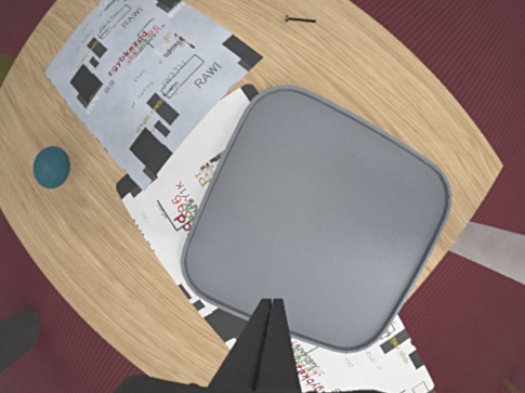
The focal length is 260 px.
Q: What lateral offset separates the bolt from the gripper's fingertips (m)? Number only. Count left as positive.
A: -0.025
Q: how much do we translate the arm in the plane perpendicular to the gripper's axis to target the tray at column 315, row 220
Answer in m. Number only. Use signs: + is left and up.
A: [-0.040, +0.042]
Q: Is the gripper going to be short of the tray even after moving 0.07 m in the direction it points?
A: yes
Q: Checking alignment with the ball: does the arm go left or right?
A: left
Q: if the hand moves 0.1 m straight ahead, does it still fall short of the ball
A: no
